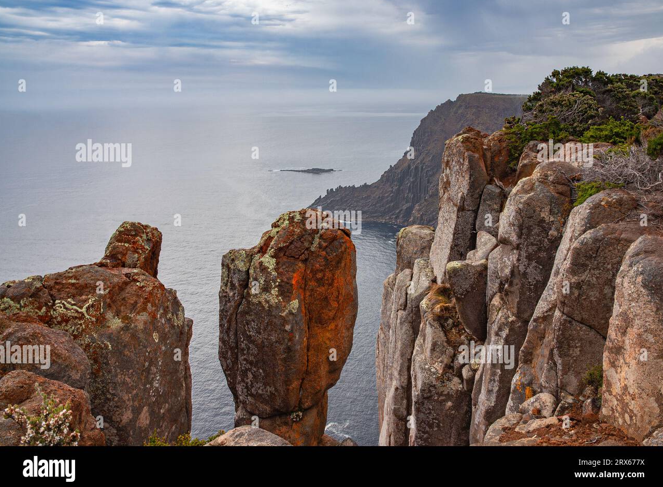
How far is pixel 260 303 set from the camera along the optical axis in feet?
81.5

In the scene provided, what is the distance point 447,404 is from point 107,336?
18109 mm

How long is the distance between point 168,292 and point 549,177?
1712 cm

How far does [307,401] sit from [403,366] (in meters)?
8.84

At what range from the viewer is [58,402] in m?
11.8

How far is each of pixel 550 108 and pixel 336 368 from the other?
981 inches

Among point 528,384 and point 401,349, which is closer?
point 528,384

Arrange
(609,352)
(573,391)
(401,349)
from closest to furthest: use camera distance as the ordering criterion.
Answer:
(609,352), (573,391), (401,349)

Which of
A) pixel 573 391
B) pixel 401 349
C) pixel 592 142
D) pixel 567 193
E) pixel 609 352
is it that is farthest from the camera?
pixel 401 349

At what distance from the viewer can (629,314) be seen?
524 inches

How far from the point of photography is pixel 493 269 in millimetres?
24635

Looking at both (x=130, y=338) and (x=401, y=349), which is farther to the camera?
(x=401, y=349)

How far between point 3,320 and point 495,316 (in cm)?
2005

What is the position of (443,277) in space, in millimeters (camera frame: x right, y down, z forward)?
(7238, 2221, 32058)

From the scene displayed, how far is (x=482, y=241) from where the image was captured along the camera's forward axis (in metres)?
28.3

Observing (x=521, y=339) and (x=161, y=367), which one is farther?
(x=521, y=339)

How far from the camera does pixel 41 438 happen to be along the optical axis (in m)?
10.8

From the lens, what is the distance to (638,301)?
13.0 metres

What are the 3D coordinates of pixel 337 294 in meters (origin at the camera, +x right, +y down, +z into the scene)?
(0.31, 2.68, 25.80)

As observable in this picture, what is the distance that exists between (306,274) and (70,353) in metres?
12.4

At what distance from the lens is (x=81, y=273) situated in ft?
60.1

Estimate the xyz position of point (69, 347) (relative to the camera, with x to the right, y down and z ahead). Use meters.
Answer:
(-7.94, 3.15, 15.00)

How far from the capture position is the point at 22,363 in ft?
46.9
